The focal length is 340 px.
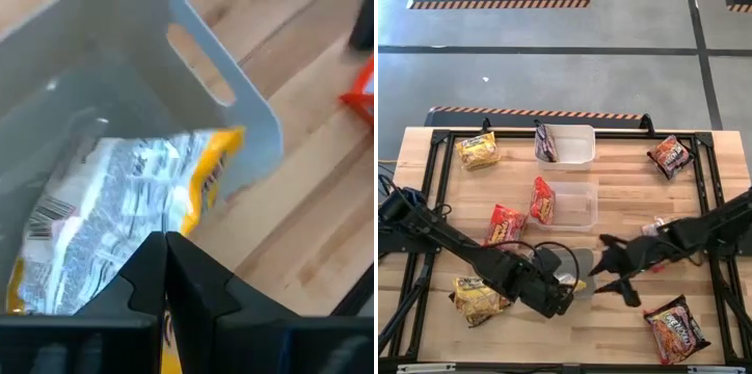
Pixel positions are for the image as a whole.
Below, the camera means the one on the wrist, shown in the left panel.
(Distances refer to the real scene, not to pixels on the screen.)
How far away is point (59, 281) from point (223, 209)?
0.15m

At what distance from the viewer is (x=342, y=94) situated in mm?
336

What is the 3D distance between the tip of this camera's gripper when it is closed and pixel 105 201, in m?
0.06

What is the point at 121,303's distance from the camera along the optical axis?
0.197ft

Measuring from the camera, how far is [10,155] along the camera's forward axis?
20.7 centimetres

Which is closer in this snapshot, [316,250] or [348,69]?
[316,250]

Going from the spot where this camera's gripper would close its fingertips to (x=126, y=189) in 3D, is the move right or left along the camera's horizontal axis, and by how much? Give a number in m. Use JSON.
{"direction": "left", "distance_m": 0.024}

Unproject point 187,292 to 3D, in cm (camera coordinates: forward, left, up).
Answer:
(7.7, 0.0, -2.4)

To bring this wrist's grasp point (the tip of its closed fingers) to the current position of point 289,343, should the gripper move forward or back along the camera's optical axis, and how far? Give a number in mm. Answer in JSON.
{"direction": "back", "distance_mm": 70}

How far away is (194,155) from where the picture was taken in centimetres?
16.0

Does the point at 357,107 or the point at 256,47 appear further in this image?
the point at 357,107

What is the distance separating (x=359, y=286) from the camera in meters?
0.33

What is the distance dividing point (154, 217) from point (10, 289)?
0.10m

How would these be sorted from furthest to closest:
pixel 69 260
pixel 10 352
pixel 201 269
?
pixel 69 260 → pixel 201 269 → pixel 10 352

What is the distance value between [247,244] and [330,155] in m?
0.12

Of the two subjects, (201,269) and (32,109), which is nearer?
(201,269)

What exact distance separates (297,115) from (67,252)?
239 mm

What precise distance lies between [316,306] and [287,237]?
0.218ft

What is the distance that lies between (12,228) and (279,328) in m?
0.20

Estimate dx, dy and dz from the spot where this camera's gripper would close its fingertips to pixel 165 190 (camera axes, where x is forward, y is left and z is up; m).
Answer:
(0.046, 0.004, 0.018)

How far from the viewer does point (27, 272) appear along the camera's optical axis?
166 mm

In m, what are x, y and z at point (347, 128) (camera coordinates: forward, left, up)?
(0.336, -0.147, 0.054)

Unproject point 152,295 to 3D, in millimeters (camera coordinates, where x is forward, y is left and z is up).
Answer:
(64, 7, -21)

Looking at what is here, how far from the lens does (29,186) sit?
8.28 inches

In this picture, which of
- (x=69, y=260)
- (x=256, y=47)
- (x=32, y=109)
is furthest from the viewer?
(x=256, y=47)

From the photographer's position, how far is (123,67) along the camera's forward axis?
9.67 inches

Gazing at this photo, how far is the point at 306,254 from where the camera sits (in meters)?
0.31
